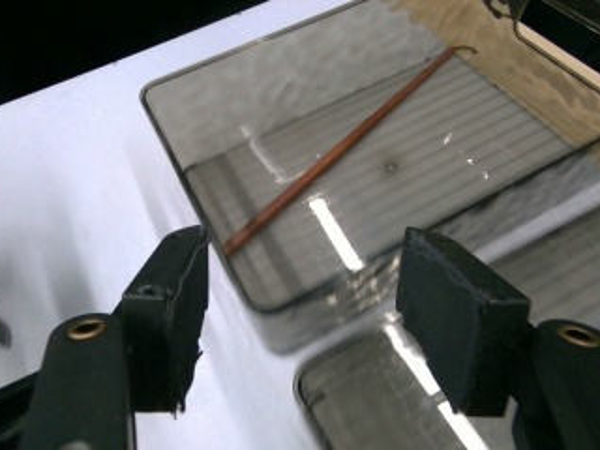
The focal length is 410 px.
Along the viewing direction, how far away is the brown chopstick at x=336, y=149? 11.4 in
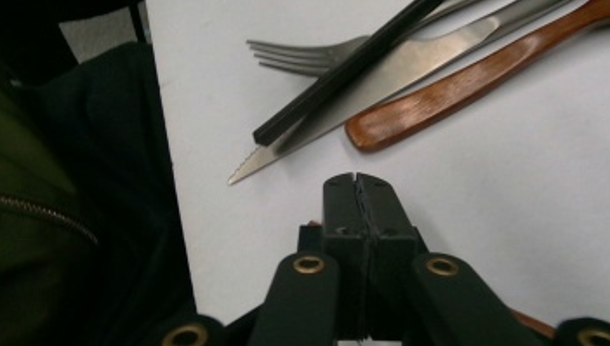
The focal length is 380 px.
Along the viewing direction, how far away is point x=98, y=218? 9.3 in
